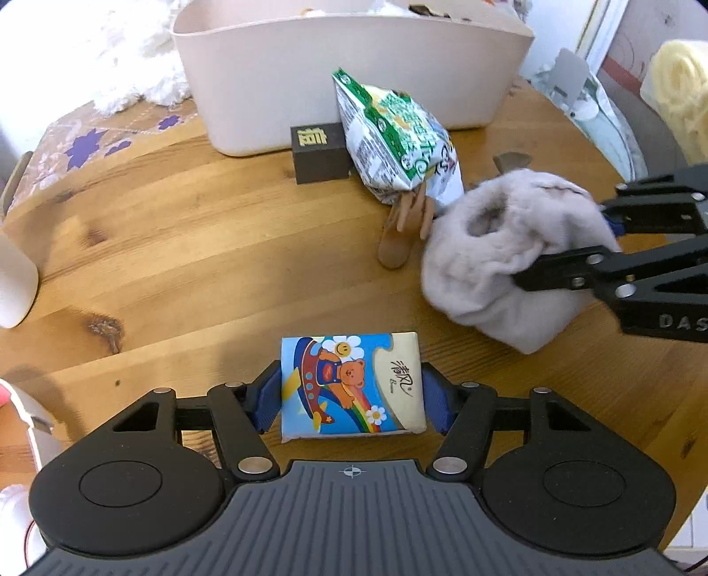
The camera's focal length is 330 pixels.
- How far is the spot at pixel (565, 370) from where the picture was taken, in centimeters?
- approx. 18 cm
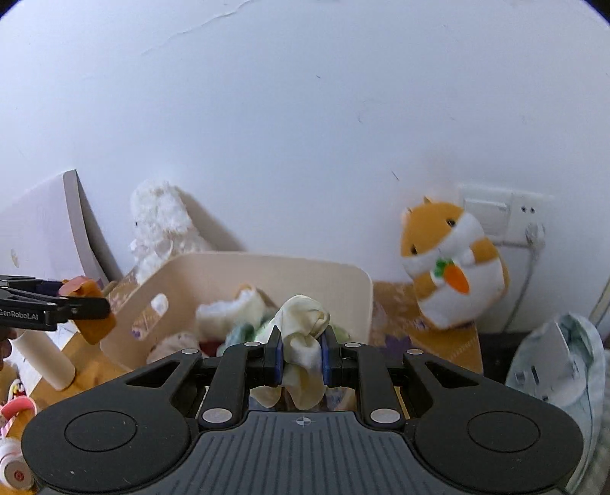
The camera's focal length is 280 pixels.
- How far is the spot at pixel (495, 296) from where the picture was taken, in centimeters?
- approx. 31 cm
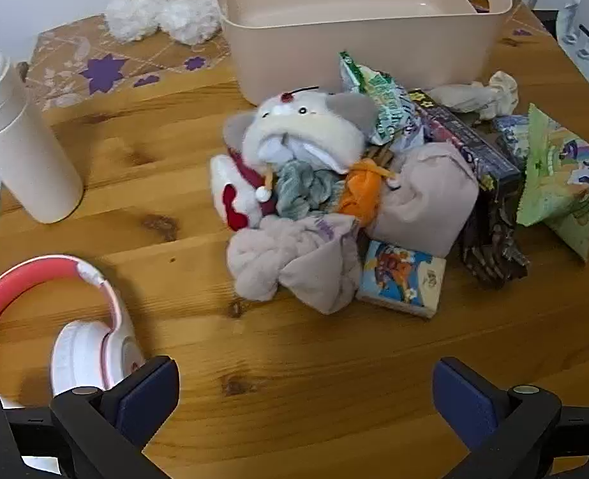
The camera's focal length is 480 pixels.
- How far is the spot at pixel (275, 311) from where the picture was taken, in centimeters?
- approx. 38 cm
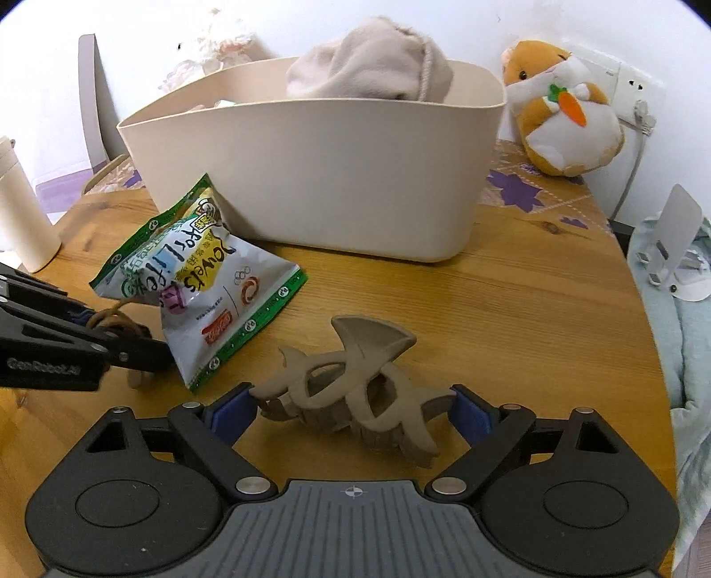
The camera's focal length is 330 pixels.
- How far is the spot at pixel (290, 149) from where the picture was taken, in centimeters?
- approx. 17 cm
